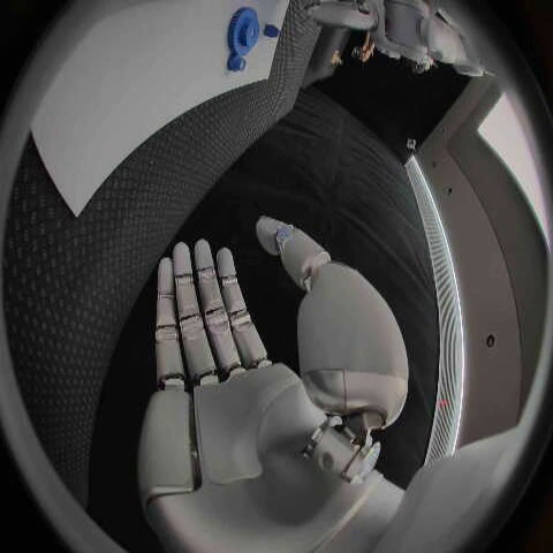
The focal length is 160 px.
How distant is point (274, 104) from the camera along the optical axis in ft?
1.176

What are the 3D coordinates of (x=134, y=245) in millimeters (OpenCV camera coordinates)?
(-171, -29, 146)

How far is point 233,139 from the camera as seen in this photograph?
271 mm

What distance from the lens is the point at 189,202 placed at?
234mm

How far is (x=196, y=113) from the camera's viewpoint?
14.5 centimetres

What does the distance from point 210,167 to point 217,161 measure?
0.022m

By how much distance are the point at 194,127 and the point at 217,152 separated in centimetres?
8.8

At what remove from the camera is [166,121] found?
109 millimetres

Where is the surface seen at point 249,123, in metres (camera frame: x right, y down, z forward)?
(-0.052, -0.282, 0.293)

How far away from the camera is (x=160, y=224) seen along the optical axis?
0.183 meters

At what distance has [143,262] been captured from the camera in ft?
0.571

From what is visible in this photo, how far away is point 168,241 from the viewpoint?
0.721 feet

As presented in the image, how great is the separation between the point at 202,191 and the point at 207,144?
0.245ft

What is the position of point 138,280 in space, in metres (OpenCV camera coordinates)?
(-0.192, 0.006, 0.175)

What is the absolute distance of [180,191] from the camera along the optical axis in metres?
0.198
